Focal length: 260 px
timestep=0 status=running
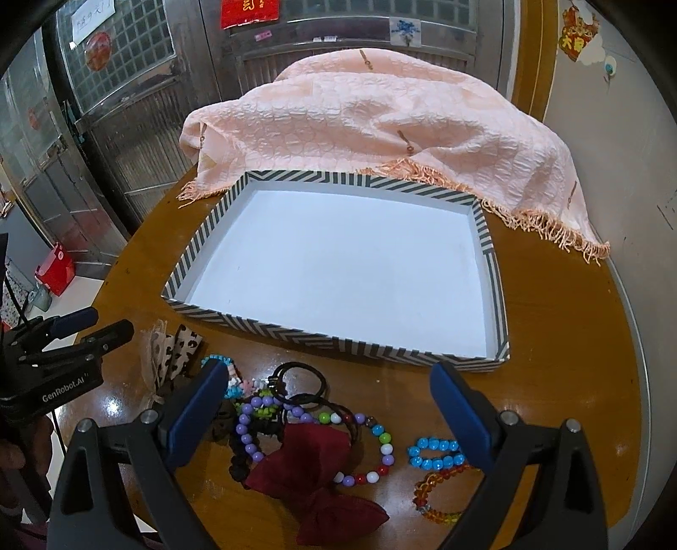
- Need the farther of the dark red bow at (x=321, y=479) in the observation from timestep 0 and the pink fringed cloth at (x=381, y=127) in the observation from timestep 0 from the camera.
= pink fringed cloth
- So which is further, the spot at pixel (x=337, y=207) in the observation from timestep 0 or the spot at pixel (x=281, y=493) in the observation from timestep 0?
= spot at pixel (x=337, y=207) in the observation from timestep 0
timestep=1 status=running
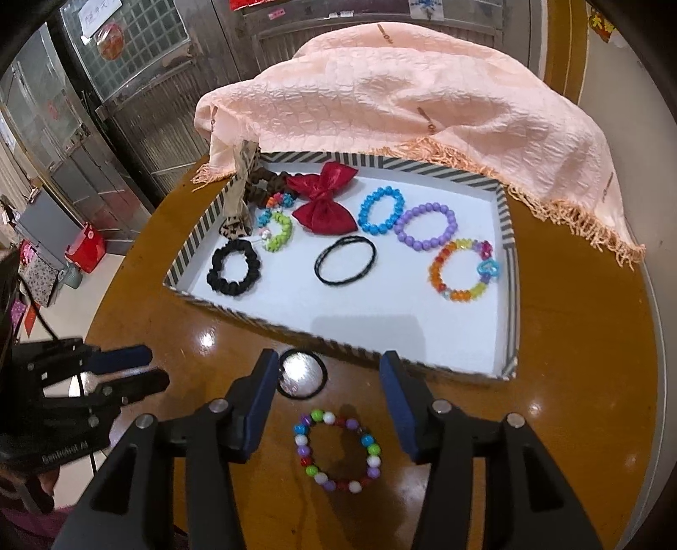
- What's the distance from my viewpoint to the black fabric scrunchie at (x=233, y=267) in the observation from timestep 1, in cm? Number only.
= 27.4
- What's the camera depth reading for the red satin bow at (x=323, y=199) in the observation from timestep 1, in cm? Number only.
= 27.5
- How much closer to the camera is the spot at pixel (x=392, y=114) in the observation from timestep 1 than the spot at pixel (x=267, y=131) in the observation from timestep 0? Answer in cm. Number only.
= 6.6
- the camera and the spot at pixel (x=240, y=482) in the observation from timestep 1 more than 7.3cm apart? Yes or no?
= yes
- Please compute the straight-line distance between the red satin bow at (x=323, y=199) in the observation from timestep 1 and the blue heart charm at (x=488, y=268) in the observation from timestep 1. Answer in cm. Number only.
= 18.8
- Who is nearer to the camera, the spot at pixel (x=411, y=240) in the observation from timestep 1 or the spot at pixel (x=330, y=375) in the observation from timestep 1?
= spot at pixel (x=330, y=375) in the observation from timestep 1
